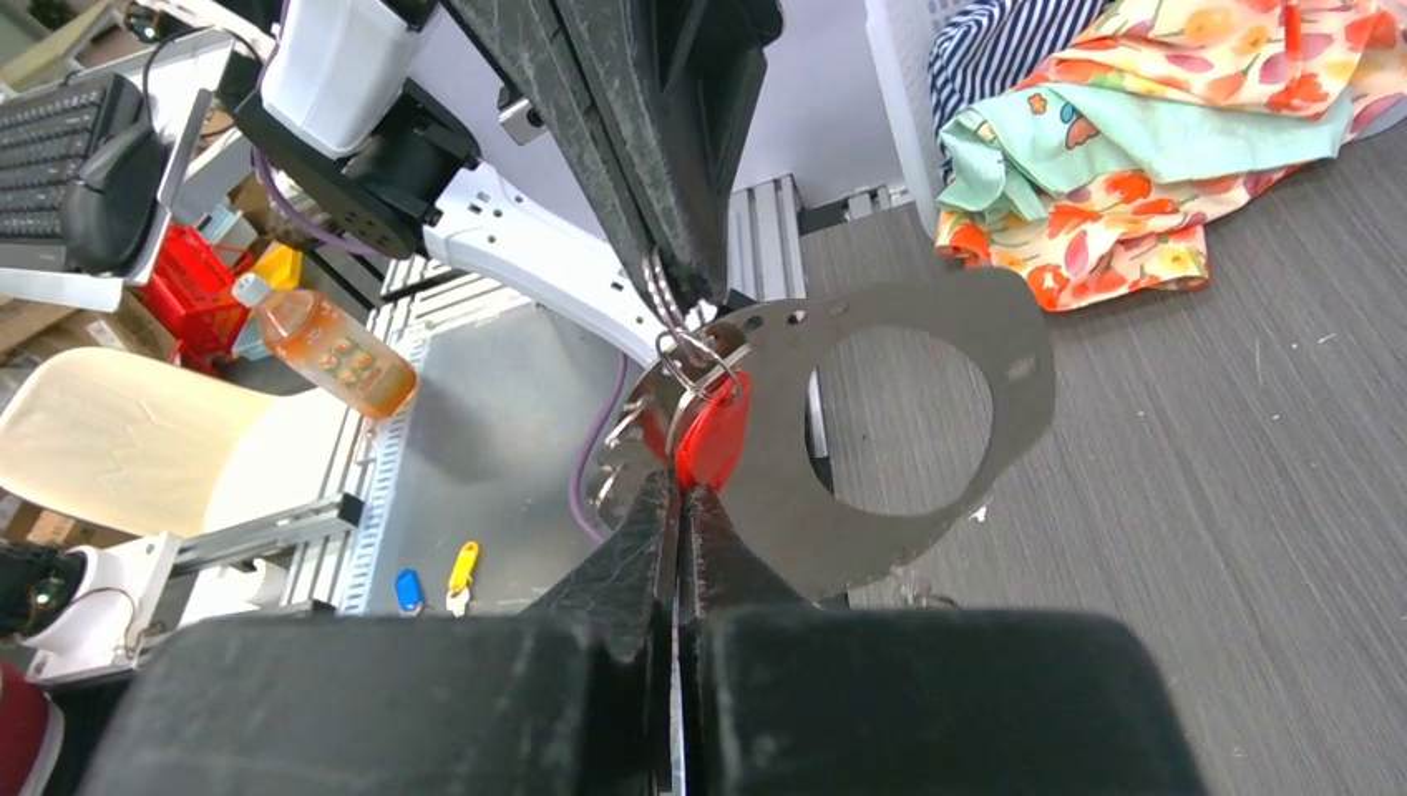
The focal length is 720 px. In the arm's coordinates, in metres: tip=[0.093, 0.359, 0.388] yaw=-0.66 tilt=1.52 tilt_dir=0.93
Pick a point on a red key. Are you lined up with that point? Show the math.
Red key: at (710, 446)
Spot straight below the gripper: (926, 778)
Gap right in the picture: about 0.012 m (as if seen from straight overhead; perspective puts the point's pixel left of the landing spot)
Gap up in the picture: about 0.001 m
Picture right, in the arm's axes = (cos(yaw), sin(yaw)) = (cos(-0.66), sin(-0.66)) = (0.790, -0.613)
Picture up, in the arm's axes = (-sin(yaw), cos(yaw)) = (0.613, 0.790)
Move = gap right * picture right + gap up * picture up = 0.012 * (0.790, -0.613) + 0.001 * (0.613, 0.790) = (0.010, -0.007) m
Goal = tip + move = (0.093, 0.359) + (0.010, -0.007) = (0.103, 0.352) m
Length of the move = sqrt(0.010^2 + (-0.007)^2) = 0.012 m
Lined up (within 0.02 m)? 0.012 < 0.02, so yes
